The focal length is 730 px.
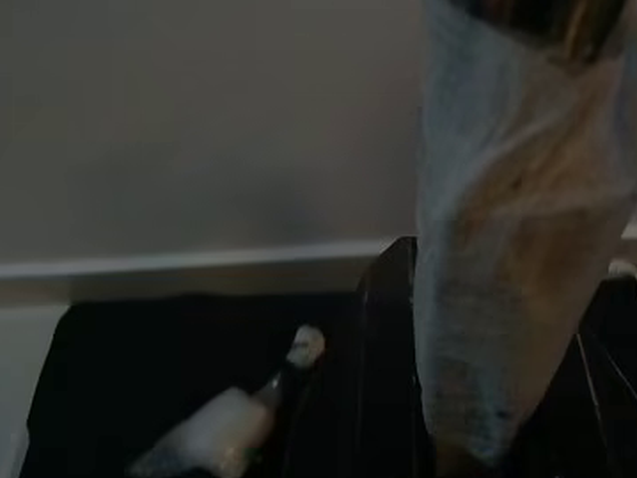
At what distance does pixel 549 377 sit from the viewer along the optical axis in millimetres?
62

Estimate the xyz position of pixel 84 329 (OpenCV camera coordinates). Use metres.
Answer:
(-0.267, 0.103, 0.888)

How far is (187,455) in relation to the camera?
0.74 m

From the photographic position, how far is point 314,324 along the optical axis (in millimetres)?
818

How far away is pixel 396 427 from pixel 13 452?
872 millimetres

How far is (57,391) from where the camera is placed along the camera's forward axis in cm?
86.1

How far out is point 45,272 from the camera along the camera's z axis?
0.84 meters

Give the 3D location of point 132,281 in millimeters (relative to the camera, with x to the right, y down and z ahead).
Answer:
(-205, 46, 848)

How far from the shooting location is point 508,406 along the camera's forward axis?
0.06 m

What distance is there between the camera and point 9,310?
91.3cm

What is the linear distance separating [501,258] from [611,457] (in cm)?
2.4

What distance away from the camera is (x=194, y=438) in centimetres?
73.6

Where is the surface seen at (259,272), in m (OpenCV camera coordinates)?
(-0.062, 0.036, 0.813)

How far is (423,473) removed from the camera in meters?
0.06
